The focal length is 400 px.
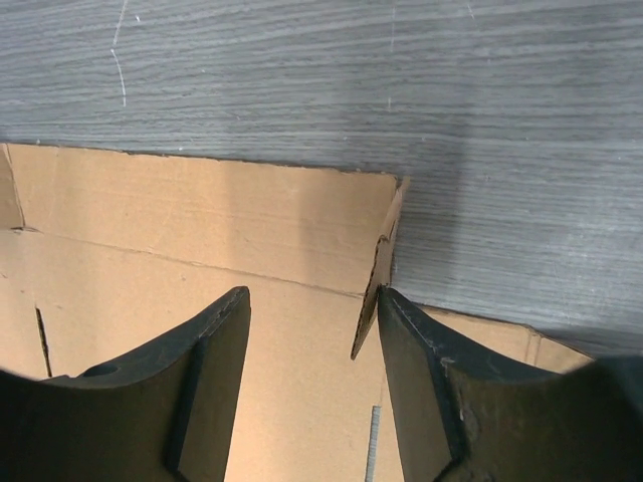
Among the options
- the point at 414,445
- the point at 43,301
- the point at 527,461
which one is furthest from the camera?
the point at 43,301

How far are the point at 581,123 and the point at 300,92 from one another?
0.11m

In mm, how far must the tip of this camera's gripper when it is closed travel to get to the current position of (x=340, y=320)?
56

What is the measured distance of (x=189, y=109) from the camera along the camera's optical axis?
0.20 meters

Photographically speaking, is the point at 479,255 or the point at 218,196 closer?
the point at 479,255

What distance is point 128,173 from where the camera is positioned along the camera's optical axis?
0.738 ft

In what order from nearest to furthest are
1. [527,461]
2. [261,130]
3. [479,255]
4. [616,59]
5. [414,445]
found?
1. [527,461]
2. [414,445]
3. [616,59]
4. [479,255]
5. [261,130]

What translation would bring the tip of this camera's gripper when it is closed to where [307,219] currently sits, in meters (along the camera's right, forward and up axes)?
(-0.002, 0.042, 0.030)

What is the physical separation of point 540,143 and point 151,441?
0.16 m

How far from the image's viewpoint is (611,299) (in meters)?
0.15

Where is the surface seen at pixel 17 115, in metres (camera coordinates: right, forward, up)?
(-0.189, 0.247, 0.082)

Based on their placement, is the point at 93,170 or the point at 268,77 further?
the point at 93,170

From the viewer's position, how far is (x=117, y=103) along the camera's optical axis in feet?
0.71

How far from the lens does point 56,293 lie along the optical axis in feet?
0.91

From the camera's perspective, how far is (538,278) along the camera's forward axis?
0.526 feet

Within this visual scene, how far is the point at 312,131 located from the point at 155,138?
0.09 m

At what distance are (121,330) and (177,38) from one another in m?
0.18

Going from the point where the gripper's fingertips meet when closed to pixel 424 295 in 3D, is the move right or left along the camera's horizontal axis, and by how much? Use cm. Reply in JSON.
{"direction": "right", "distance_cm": 5.2}

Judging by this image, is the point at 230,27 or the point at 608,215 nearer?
the point at 608,215

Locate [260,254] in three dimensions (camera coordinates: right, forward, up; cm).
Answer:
(-2.9, 20.6, -0.5)

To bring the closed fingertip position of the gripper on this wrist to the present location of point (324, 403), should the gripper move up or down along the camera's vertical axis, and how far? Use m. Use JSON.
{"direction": "down", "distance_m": 0.069}

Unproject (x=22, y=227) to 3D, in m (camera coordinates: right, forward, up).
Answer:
(-0.206, 0.274, 0.013)

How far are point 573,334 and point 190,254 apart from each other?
19.1 cm

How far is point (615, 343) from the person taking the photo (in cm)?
15.6

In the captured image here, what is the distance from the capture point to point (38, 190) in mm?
257

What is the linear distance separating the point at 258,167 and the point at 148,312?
0.13m

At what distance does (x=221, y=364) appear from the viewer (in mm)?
106
